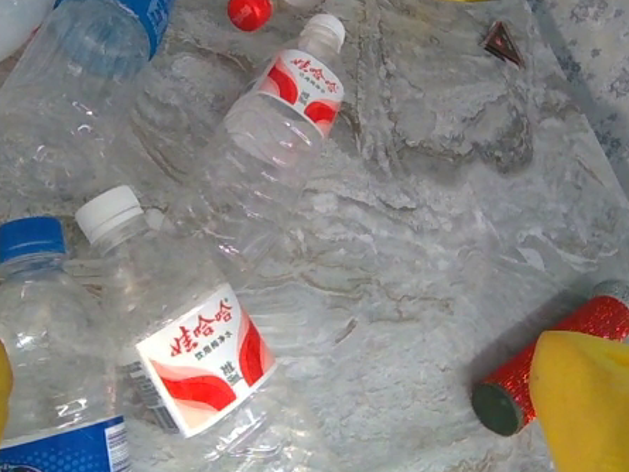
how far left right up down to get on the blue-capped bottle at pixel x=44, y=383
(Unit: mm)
left by 96 millimeters, down by 119 millimeters
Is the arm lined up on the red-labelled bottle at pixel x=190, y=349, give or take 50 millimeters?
nope
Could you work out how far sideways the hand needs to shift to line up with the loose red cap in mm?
left by 12 millimeters
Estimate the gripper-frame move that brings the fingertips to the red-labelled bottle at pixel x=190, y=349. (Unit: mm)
left by 35 millimeters, down by 117 millimeters, forward by 122 millimeters
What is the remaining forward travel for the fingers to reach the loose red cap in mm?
334 millimeters
